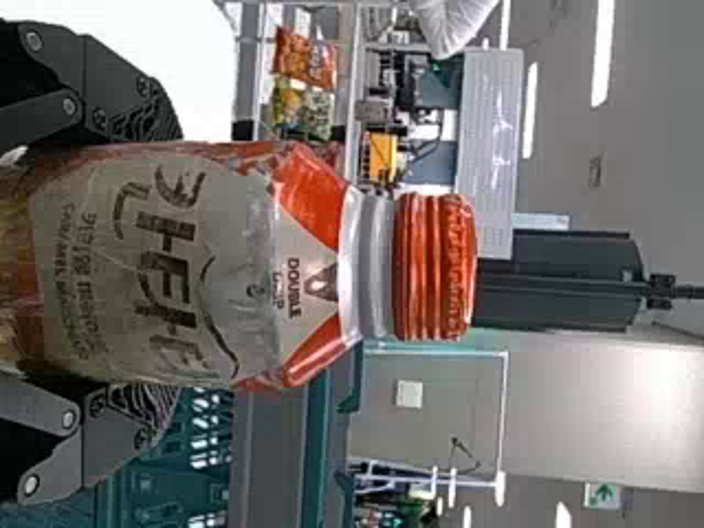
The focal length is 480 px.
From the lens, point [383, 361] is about 234.6 centimetres away.
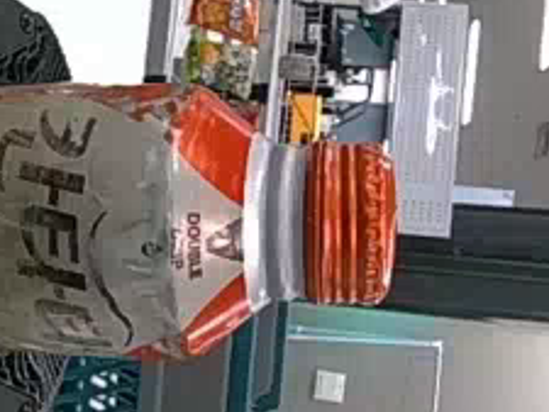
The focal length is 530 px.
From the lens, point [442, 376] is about 223.4 centimetres away.
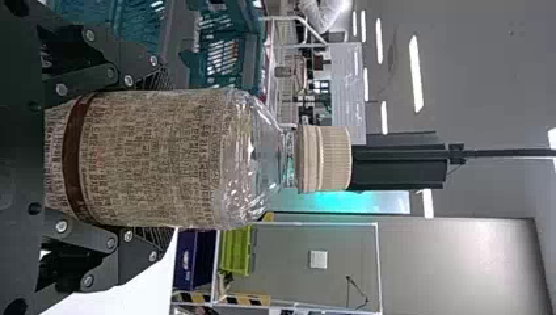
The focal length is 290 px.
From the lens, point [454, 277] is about 201.4 centimetres away.
